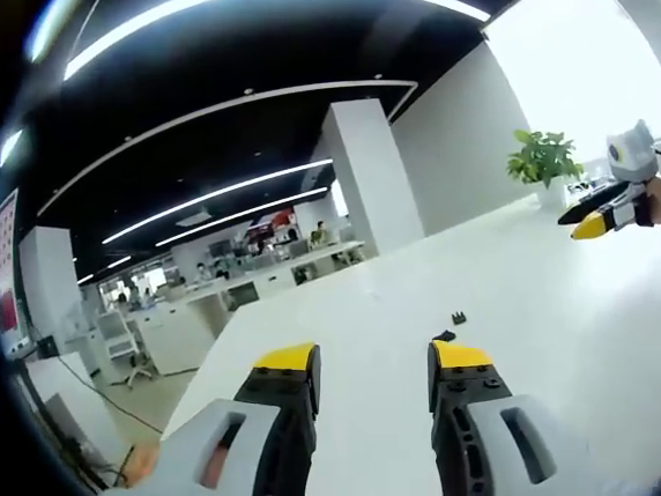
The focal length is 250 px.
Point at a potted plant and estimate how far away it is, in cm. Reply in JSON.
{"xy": [543, 161], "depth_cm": 80.6}
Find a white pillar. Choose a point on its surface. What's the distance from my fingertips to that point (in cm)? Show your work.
Where the fingertips would meet: at (360, 326), depth ~ 12.4 cm
White pillar: at (369, 167), depth ~ 314.3 cm
Ahead = object depth - fingertip depth = 314.3 - 12.4 = 301.9 cm
Right of the fingertips ~ 5.7 cm
Down from the fingertips ~ -90.2 cm
Total distance = sqrt(ahead**2 + right**2 + down**2) = sqrt(301.9**2 + 5.7**2 + (-90.2)**2) = 315.1 cm
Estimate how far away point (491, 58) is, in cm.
199.0
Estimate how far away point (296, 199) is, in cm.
502.8
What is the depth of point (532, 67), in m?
1.67
